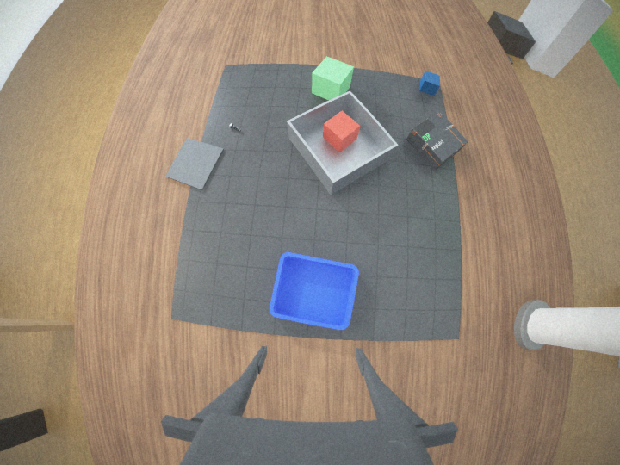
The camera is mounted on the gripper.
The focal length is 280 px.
Depth estimate for the block seen at (x=340, y=131), please. Tell me briefly.
39.7 cm.
Camera distance of the tray seen at (x=314, y=291)? Tell me briefly.
Roughly 38.5 cm from the viewpoint.
How far does the box seen at (x=437, y=139) lie from the point of view of this shot? Tell me briefly.
Approximately 40.4 cm.
How far does the camera sit from the tile seen at (x=195, y=163)? Tell me briefly.
It's 42.9 cm away.
is the camera less than 30 cm away from the cube seen at (x=331, y=78)
no
For pixel (x=514, y=409) and pixel (x=24, y=300), whose distance to the camera is larger? Tell me briefly.
I think pixel (x=24, y=300).
